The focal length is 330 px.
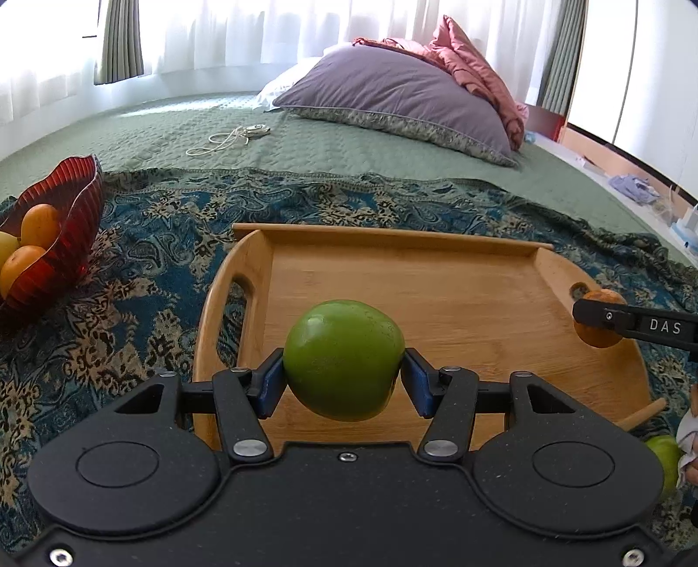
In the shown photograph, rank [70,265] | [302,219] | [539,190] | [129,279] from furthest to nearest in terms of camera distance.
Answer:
[539,190] → [302,219] → [129,279] → [70,265]

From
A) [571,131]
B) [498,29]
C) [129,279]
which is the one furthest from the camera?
[571,131]

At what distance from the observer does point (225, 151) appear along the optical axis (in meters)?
0.566

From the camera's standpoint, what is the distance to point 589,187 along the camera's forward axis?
0.739m

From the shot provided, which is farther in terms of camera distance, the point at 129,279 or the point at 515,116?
the point at 515,116

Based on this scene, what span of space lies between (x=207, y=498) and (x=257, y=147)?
61.7 cm

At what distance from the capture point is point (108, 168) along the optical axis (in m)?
0.485

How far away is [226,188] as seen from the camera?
1.380ft

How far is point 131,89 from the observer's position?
1.156 metres

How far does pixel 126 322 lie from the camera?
21.2 centimetres

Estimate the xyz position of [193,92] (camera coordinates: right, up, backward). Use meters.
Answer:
(-0.742, 0.880, -1.260)

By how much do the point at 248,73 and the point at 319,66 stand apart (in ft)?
2.149

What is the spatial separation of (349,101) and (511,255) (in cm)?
64.3

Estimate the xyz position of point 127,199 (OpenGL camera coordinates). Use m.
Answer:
(-0.316, 0.109, -0.382)

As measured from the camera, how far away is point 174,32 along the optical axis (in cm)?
102.7

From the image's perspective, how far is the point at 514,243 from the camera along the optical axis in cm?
34.2

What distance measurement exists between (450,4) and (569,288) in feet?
4.982

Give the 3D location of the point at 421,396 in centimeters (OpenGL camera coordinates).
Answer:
(2.5, -4.1, -10.2)

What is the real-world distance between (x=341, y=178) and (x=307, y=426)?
1.138 ft

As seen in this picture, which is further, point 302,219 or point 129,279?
point 302,219

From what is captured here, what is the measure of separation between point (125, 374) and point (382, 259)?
9.56 inches

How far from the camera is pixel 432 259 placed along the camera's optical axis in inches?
12.61

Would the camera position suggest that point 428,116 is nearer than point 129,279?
No
